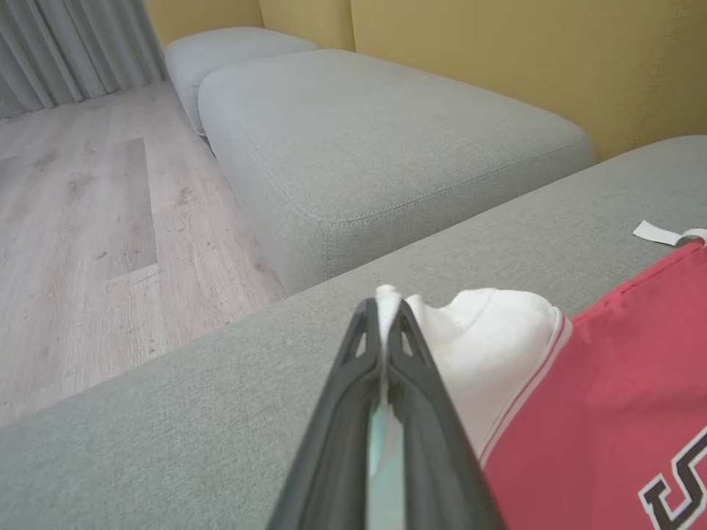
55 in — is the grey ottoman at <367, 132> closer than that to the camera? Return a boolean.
True
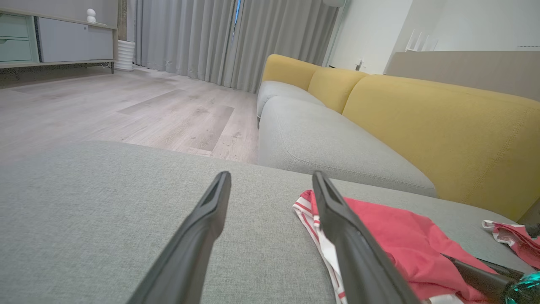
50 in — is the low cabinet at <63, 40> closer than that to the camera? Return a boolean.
False
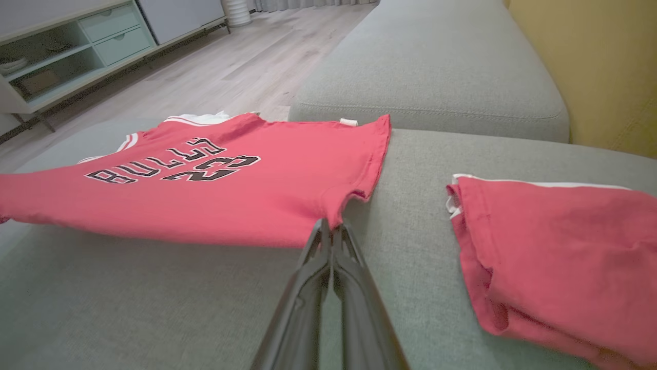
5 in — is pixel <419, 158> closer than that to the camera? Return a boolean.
False
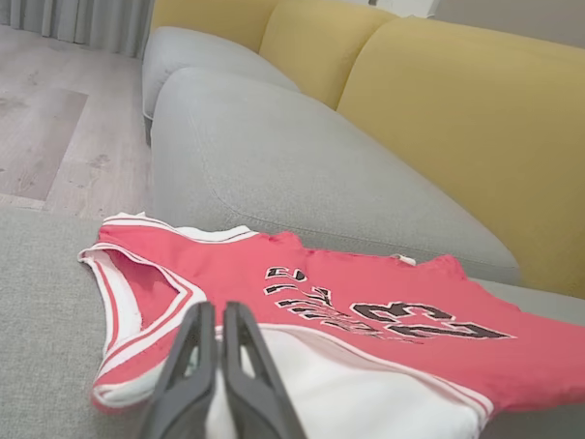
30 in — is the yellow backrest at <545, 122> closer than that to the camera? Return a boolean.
False
